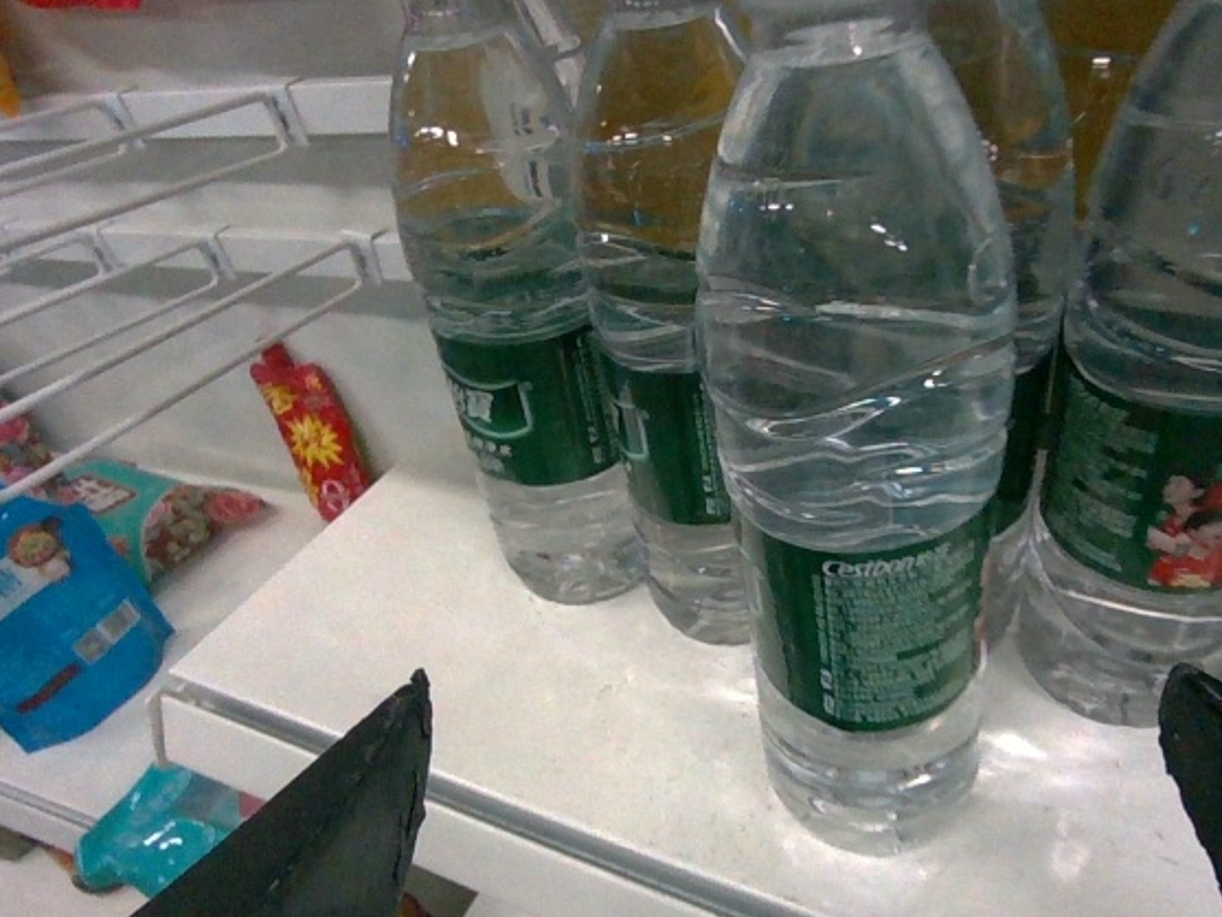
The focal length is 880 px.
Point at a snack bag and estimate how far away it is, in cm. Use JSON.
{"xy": [75, 630], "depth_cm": 64.0}
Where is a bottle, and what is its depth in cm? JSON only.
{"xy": [854, 308], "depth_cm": 15.0}
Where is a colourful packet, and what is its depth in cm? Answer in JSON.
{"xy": [299, 391], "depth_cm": 74.2}
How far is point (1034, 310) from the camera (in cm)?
20.9
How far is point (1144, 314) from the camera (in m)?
0.191
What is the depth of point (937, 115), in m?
0.143
